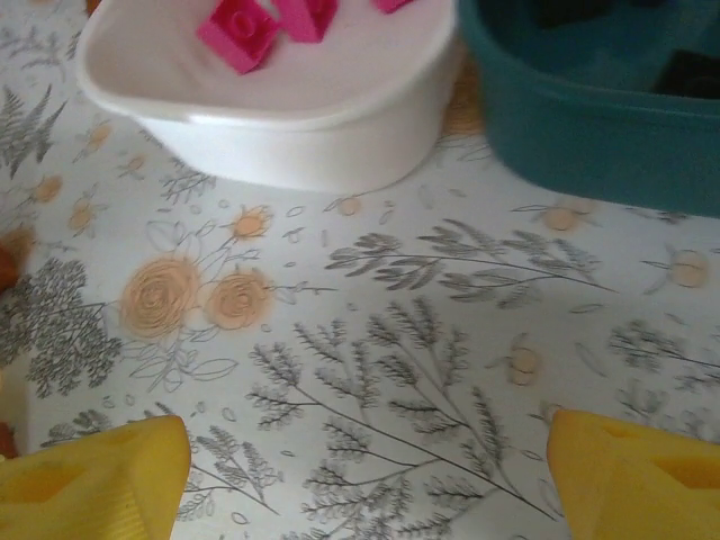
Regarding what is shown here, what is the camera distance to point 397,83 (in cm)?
13.6

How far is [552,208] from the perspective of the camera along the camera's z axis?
0.18m

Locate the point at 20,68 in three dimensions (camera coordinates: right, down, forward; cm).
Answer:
(-24.7, -14.6, 31.4)

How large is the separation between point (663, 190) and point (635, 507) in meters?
0.12

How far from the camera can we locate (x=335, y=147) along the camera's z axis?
158 millimetres

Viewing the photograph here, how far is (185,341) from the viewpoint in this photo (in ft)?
0.63

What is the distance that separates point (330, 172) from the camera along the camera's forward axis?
0.18 m

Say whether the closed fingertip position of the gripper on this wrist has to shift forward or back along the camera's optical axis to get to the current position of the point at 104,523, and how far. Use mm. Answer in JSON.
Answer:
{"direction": "back", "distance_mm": 28}

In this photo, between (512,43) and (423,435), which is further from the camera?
(512,43)

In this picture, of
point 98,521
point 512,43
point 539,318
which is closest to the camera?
point 98,521

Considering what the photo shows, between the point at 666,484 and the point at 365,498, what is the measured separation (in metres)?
0.11

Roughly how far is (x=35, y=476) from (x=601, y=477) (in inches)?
3.70

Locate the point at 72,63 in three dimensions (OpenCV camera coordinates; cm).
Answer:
(-20.2, -14.3, 30.2)

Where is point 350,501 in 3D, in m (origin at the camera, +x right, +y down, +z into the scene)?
(-0.004, 0.080, 0.150)

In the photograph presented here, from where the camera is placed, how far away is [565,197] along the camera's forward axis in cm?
17.9

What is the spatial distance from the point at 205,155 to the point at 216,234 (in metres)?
0.04

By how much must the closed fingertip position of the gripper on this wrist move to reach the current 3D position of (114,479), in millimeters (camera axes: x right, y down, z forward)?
(-40, -3, -26)

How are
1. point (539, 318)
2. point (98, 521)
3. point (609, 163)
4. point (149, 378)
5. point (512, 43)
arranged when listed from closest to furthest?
1. point (98, 521)
2. point (609, 163)
3. point (539, 318)
4. point (149, 378)
5. point (512, 43)

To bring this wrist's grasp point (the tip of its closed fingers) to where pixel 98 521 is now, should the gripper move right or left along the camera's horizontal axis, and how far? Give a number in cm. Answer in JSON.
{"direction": "left", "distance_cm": 4.0}

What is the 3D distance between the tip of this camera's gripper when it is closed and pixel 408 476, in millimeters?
68

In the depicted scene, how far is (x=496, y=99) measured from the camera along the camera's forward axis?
0.14 m

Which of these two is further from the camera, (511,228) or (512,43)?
(512,43)

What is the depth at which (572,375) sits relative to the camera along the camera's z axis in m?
0.15

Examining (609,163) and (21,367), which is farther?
(21,367)

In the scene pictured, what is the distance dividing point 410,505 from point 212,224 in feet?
0.50

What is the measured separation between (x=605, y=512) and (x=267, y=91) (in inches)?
9.33

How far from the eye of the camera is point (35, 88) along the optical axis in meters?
0.30
